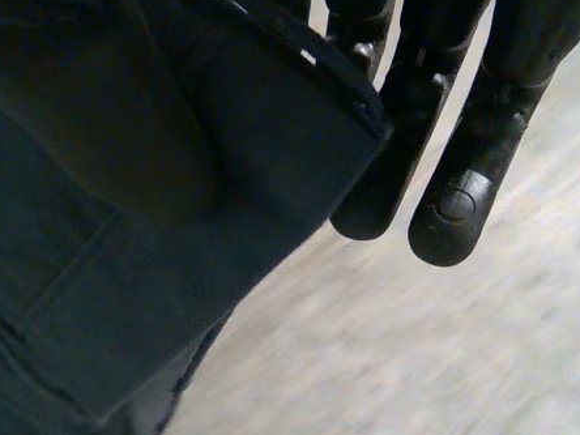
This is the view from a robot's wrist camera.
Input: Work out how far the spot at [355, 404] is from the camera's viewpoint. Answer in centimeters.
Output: 54.7cm
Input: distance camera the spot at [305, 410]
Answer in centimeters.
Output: 54.3cm
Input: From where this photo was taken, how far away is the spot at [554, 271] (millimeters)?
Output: 630mm
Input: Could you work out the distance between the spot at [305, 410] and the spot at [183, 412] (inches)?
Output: 5.1in
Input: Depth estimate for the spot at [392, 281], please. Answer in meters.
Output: 0.622m
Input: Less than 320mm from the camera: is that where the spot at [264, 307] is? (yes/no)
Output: no
